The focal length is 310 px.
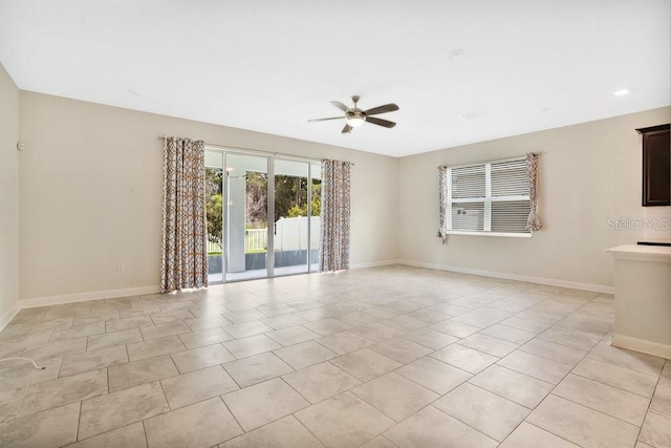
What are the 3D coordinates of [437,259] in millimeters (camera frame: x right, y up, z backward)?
(2420, -844, -7246)

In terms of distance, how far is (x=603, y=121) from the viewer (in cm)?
489

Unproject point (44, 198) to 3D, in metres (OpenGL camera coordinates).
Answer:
(-3.84, 0.33, -4.04)

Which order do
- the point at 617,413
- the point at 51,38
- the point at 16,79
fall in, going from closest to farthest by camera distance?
the point at 617,413 → the point at 51,38 → the point at 16,79

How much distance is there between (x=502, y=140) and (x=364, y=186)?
306 cm

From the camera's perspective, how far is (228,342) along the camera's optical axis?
294 cm

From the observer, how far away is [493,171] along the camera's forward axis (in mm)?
6219

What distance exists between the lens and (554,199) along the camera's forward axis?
17.9ft

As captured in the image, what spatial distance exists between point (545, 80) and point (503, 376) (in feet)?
10.8

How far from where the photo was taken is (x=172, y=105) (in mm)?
4457

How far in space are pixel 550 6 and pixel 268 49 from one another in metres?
2.40

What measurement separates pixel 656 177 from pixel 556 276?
2284 mm

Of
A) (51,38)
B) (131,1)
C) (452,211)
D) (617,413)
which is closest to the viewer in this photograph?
(617,413)

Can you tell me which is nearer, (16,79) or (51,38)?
(51,38)

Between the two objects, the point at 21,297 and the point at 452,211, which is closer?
the point at 21,297

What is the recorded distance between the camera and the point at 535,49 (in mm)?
2939

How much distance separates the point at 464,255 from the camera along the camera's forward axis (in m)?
6.74

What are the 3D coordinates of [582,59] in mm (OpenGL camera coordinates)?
(2508, 1672, -3109)

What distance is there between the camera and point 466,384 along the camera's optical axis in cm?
220

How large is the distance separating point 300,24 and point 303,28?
57mm

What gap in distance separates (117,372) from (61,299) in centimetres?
277

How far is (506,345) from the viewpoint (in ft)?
9.49
